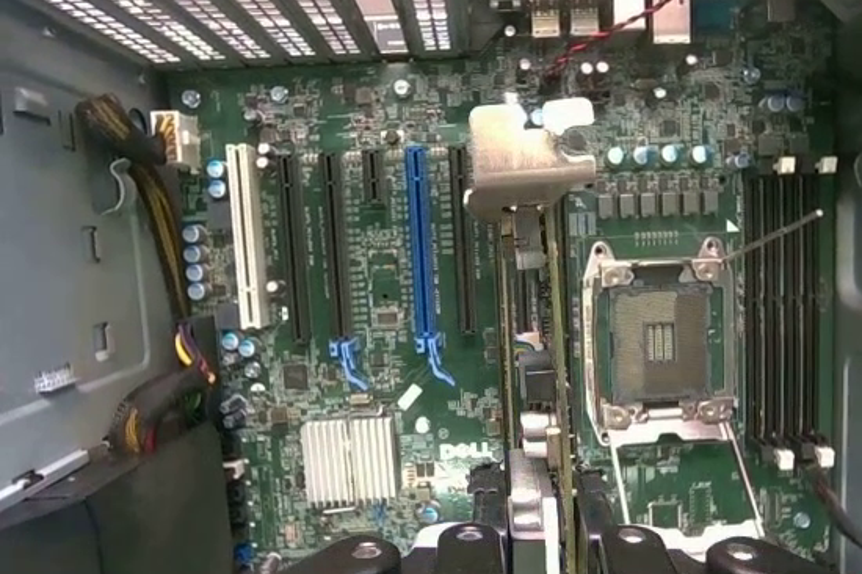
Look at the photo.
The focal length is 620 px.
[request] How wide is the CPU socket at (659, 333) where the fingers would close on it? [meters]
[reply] 0.077m
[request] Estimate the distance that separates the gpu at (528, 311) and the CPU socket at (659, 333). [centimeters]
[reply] 6.6cm
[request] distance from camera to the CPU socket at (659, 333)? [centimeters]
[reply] 30.8cm
